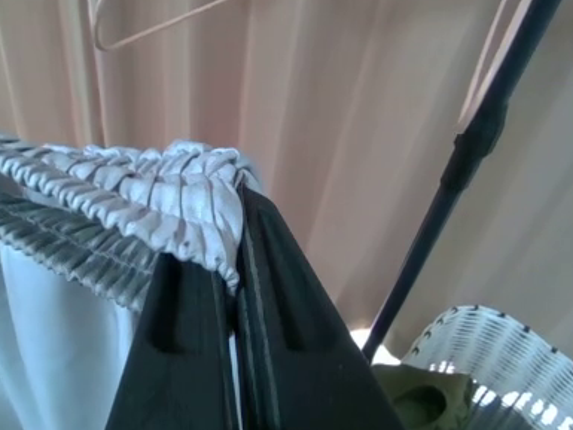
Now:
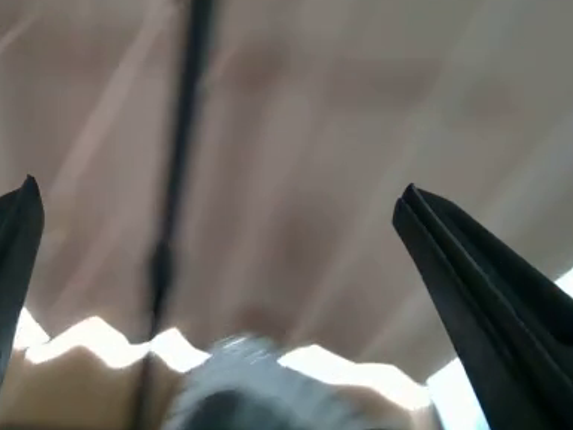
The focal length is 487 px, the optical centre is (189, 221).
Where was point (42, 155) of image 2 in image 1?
[298, 98]
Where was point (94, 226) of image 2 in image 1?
[323, 185]
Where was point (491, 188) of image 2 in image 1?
out of view
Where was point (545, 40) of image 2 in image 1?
out of view
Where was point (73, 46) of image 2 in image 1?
out of view
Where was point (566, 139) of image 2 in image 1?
out of view
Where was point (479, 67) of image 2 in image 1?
out of view
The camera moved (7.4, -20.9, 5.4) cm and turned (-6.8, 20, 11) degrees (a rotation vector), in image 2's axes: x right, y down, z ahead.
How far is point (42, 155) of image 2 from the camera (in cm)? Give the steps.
Same point in image 1: (298, 98)
Lens distortion: small
With the camera's turn undone = (298, 98) rotated by (6.8, -20, -11) degrees = (96, 33)
Disparity in y = 33 - 155 = -122 px
Pixels from centre = 33 - 221 = -188 px
Depth = (focal length * move down - pixels from centre * move ahead) / disparity = (487 * (-20.9) - (-188) * 5.4) / (-122) = (-10178.3 - (-1015.2)) / (-122) = -9163.1 / (-122) = 75.1 cm
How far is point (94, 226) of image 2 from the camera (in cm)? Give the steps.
Same point in image 1: (323, 185)
Lens distortion: small
With the camera's turn undone = (323, 185) rotated by (6.8, -20, -11) degrees = (137, 119)
Disparity in y = 119 - 226 = -107 px
Pixels from centre = 119 - 221 = -102 px
Depth = (focal length * move down - pixels from centre * move ahead) / disparity = (487 * (-20.9) - (-102) * 5.4) / (-107) = (-10178.3 - (-550.8)) / (-107) = -9627.5 / (-107) = 90.0 cm
